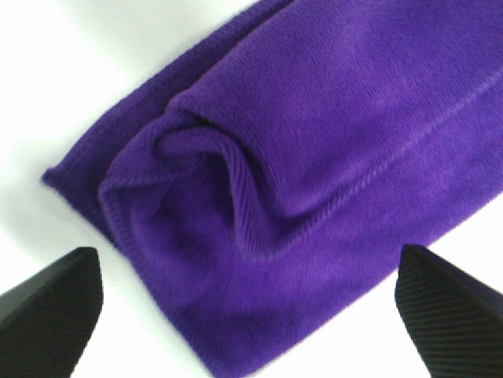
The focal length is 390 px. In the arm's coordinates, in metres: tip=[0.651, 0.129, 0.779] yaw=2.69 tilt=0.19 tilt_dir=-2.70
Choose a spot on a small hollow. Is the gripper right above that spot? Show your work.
Small hollow: pixel (209, 169)
Where the gripper would land: (234, 219)
Gap right in the picture ≈ -0.011 m
Gap up in the picture ≈ 0.019 m
Picture right, in the arm's axes = (cos(yaw), sin(yaw)) = (cos(2.69), sin(2.69)) = (-0.900, 0.436)
Picture up, in the arm's axes = (-sin(yaw), cos(yaw)) = (-0.436, -0.900)
Move = gap right * picture right + gap up * picture up = -0.011 * (-0.900, 0.436) + 0.019 * (-0.436, -0.900) = (0.002, -0.022) m
New position = tip + move = (0.651, 0.129) + (0.002, -0.022) = (0.653, 0.107) m
Length of the move = sqrt(0.002^2 + (-0.022)^2) = 0.022 m
Lined up (within 0.02 m)? 0.022 >= 0.02, so no
